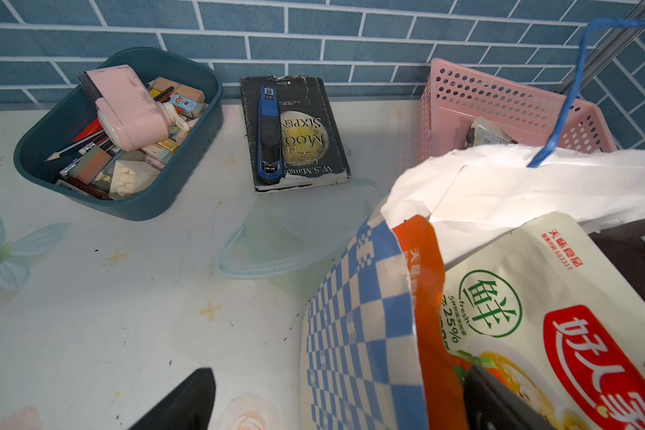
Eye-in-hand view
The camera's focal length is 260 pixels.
Should someone behind the camera, looking the same way, grab the pink basket seen at x=463, y=93 with their left or right hand if they want to reach across their body?
A: right
B: left
Answer: B
If you had to point to where the pink basket seen at x=463, y=93 isn't, would you point right or left of centre?
A: right
B: left
Answer: B
